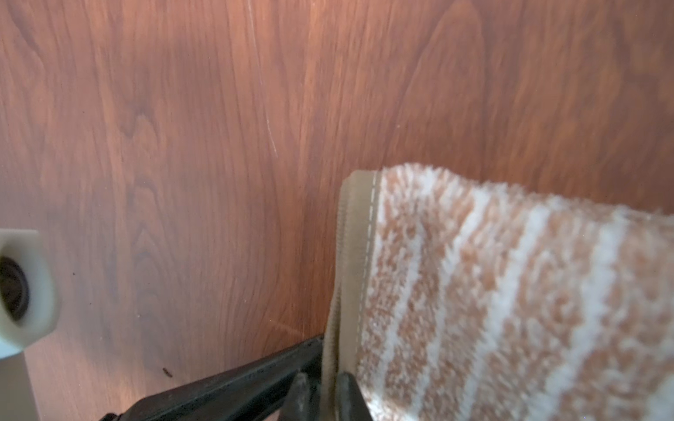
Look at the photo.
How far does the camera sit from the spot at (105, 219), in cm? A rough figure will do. 17 centimetres.
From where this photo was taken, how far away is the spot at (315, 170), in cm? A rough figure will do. 11 centimetres.
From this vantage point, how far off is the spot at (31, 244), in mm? 86 millimetres.
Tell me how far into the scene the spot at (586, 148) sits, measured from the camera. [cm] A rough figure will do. 8 centimetres.
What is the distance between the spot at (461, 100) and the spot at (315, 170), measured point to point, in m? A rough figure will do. 0.05 metres.
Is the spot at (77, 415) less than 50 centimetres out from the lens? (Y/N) Y.
